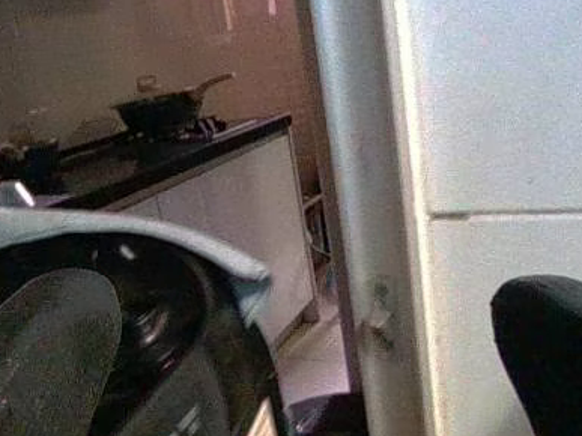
the spot at pixel (x=548, y=411) vs the spot at pixel (x=430, y=310), which is further away
Return JSON.
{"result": "spot at pixel (x=430, y=310)"}

What's the depth of the spot at pixel (x=400, y=269) in this frame, in centimeters? Return JSON.
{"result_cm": 38.9}

What is the distance between the camera and the spot at pixel (x=567, y=412), in centimeters? Return JSON.
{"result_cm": 8.3}

How far is the spot at pixel (x=405, y=415) from where the picture was taken, in centimeters? Return JSON.
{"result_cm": 42.4}

the depth at the spot at pixel (x=415, y=233), in centimeters? Return JSON.
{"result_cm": 37.9}

Is it more than 80 centimetres from the camera to the spot at pixel (x=536, y=23)? Return JSON.
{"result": false}

what is distance between the spot at pixel (x=536, y=23) and the spot at pixel (x=415, y=233)
Report lengths in centimeters. Return JSON.
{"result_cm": 13.4}

